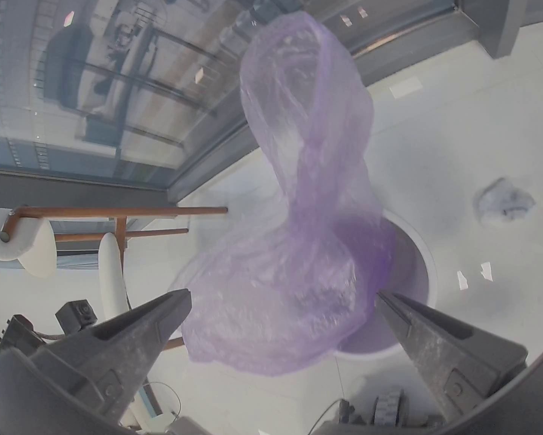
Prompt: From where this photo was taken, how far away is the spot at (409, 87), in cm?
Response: 35.2 cm

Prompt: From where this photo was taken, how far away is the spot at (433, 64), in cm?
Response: 30.1 cm

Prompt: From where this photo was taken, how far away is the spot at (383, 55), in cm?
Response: 34.0 cm

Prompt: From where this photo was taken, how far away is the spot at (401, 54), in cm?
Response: 31.3 cm

